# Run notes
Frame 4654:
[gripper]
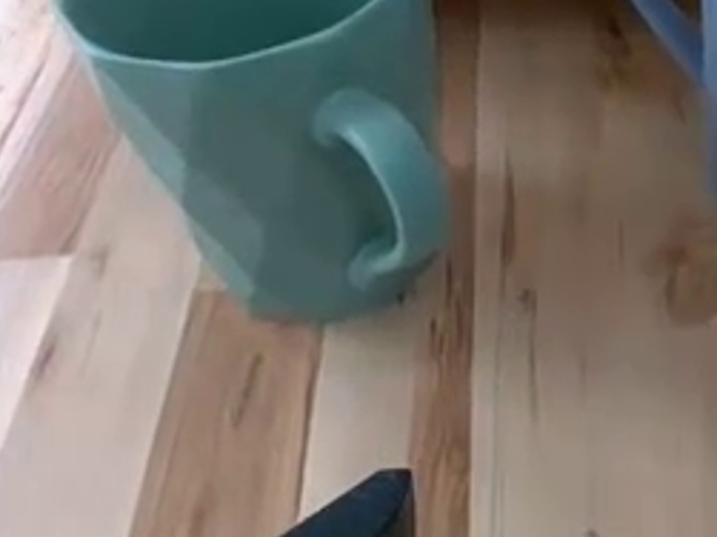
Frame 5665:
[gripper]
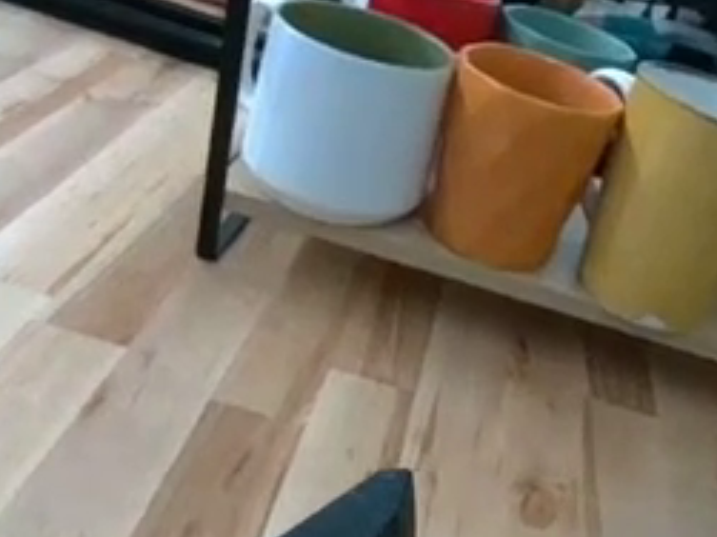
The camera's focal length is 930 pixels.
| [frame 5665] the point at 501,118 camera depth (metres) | 0.46 |
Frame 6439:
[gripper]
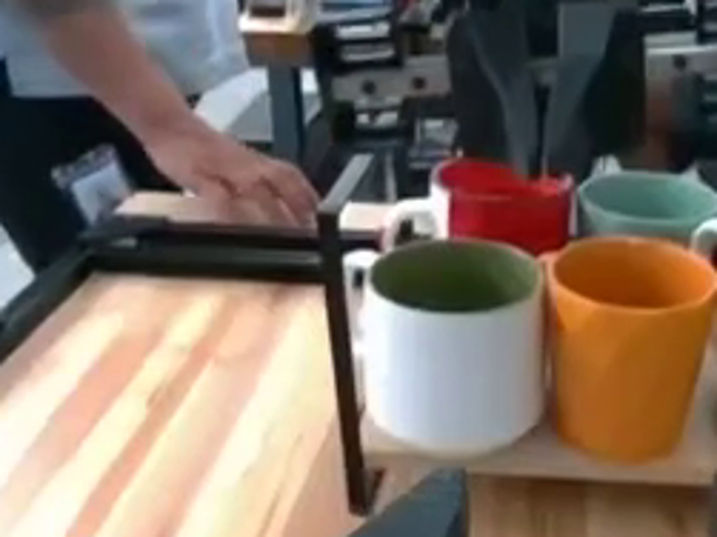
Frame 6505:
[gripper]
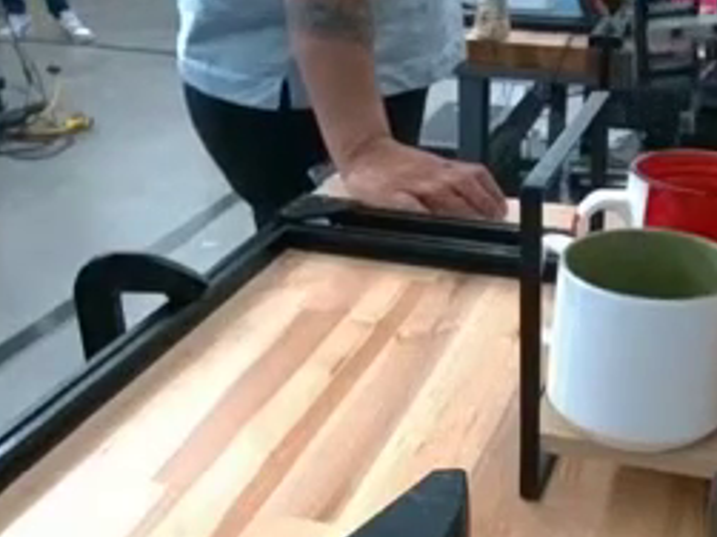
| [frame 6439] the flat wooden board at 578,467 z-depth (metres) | 0.48 |
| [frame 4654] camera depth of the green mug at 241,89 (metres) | 0.21 |
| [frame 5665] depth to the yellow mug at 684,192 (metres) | 0.45 |
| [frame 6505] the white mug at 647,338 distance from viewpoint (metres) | 0.43 |
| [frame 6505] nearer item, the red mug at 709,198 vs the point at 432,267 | red mug at 709,198 |
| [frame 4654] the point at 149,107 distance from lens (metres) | 0.23 |
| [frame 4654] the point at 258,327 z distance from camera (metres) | 0.29 |
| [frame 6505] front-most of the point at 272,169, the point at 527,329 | point at 527,329 |
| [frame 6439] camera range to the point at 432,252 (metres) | 0.52 |
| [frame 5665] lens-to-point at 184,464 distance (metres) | 0.39 |
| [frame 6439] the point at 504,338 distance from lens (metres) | 0.45 |
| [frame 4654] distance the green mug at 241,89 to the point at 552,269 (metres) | 0.11 |
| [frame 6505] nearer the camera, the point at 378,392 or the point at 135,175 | point at 378,392 |
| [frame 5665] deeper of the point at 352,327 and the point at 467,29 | point at 467,29 |
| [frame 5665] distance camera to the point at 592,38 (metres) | 0.58 |
